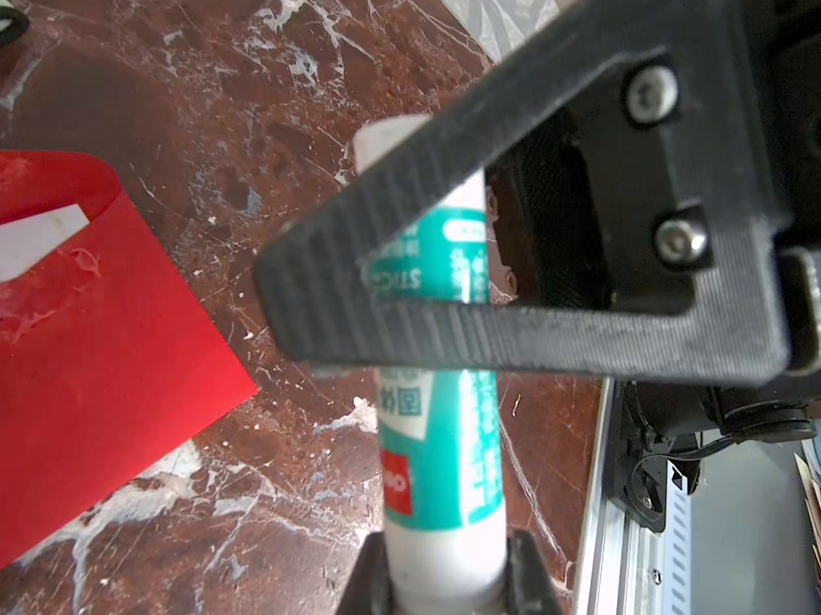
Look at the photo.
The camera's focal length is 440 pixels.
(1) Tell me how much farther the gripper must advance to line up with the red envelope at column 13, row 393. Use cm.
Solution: 6.8 cm
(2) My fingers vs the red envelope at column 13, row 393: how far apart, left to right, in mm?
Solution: left by 163 mm
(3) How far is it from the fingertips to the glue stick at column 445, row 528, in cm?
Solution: 2.7 cm
